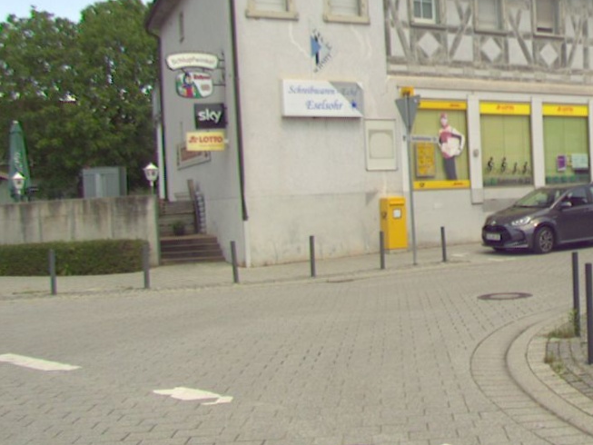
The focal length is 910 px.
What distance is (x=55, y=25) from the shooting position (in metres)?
63.5

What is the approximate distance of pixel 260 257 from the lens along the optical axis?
20.7 metres

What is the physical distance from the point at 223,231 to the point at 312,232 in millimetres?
2261

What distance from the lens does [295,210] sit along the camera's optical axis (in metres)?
21.0

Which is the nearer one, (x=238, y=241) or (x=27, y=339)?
(x=27, y=339)

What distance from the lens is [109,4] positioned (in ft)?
228

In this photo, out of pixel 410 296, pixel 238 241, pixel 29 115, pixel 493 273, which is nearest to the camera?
pixel 410 296

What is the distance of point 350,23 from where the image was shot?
70.8ft

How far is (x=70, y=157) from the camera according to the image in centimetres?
6240

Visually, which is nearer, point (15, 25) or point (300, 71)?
point (300, 71)

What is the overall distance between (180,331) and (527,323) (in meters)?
4.03

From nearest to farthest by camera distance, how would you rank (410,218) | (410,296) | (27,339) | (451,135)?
(27,339), (410,296), (410,218), (451,135)

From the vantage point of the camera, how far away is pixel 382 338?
9.47 m

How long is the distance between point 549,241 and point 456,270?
9.67 ft

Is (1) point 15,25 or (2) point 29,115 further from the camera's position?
(1) point 15,25

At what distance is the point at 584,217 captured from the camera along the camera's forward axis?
19832 mm

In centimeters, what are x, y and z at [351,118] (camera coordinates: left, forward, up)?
(-130, 2147, 237)

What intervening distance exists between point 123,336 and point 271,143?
33.9ft

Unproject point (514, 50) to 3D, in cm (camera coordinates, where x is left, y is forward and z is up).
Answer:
(-580, 2373, 452)

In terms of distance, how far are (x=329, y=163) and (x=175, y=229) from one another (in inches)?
222

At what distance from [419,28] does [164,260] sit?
8.17 m

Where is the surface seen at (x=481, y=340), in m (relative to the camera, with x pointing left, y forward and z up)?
(-1.82, 8.83, -1.13)

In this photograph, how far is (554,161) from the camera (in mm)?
24295
